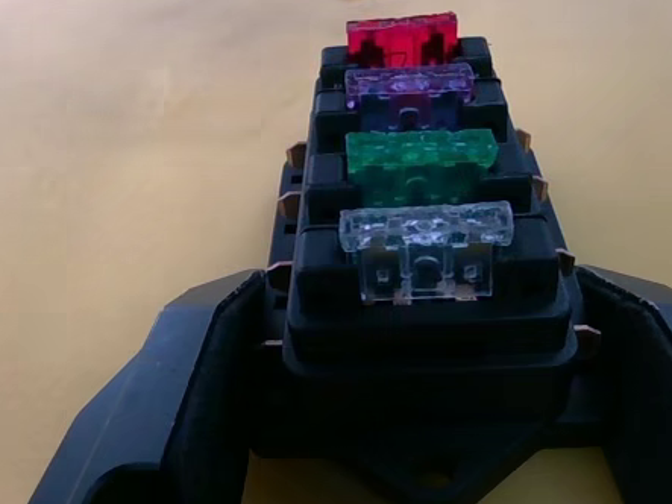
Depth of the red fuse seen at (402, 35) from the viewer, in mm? Approx. 123 millimetres
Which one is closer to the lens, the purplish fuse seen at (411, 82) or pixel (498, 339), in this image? Pixel (498, 339)
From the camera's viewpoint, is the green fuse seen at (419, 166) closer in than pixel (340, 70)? Yes
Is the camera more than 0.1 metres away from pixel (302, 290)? No
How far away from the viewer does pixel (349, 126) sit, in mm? Approx. 110 millimetres
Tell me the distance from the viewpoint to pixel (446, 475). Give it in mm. Approx. 81 millimetres
